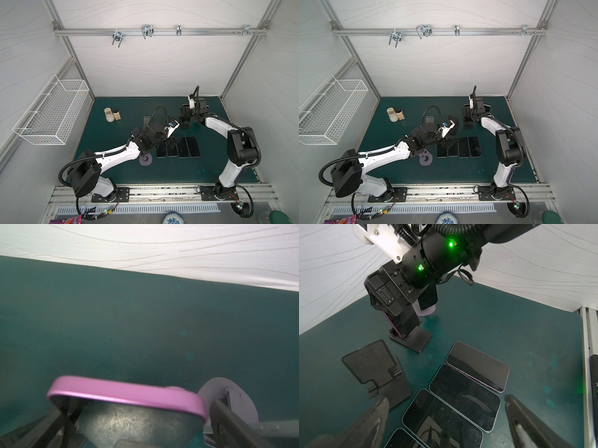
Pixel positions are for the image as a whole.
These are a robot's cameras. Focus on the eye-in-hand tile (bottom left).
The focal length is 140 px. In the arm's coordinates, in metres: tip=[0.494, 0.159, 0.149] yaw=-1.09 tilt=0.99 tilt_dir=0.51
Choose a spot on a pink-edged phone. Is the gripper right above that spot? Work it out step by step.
Pink-edged phone: pixel (125, 391)
Where the gripper would land: (141, 407)
Error right in the image ≈ -0.004 m
Error up in the image ≈ 0.003 m
Image right, in the arm's axes = (cos(yaw), sin(yaw)) = (cos(-1.09), sin(-1.09)) = (0.462, -0.887)
Image up, in the arm's axes = (-sin(yaw), cos(yaw)) = (0.887, 0.462)
Move = error right * image right + error up * image up = -0.004 * (0.462, -0.887) + 0.003 * (0.887, 0.462) = (0.001, 0.005) m
Goal = tip + move = (0.494, 0.159) + (0.001, 0.005) = (0.495, 0.164) m
Distance to move = sqrt(0.001^2 + 0.005^2) = 0.005 m
Lined up (within 0.02 m)? 0.005 < 0.02, so yes
